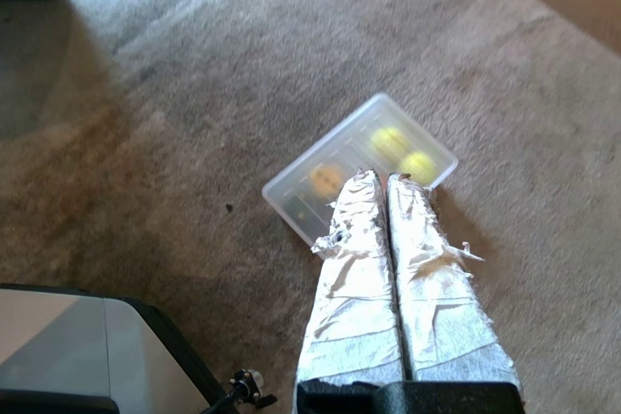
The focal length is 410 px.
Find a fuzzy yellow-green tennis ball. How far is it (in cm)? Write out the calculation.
Location: (418, 166)
Edge pixels: (405, 158), (436, 177)
Span in the image = √((436 − 405)² + (177 − 158)²) = 36 px
Real span ≈ 5.9 cm
Depth = focal length × real span / span in the image = 410 × 5.9 / 36 = 67.2 cm
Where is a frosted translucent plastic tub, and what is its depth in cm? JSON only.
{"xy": [378, 140], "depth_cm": 67.5}
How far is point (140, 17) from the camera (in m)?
0.800
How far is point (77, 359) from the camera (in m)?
0.380
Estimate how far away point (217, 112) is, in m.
0.739
